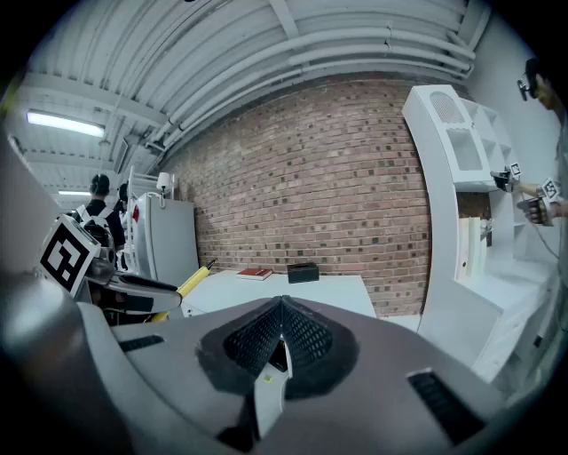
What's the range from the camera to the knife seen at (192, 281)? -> About 180 mm
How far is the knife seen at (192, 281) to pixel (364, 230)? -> About 931 mm
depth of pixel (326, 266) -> About 909 mm
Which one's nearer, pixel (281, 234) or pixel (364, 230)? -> Pixel (364, 230)
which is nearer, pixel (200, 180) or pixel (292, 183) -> Pixel (292, 183)
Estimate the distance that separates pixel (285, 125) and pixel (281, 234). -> About 922 mm
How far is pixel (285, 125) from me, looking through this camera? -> About 980 mm
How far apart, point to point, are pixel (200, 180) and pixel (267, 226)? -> About 1042 mm
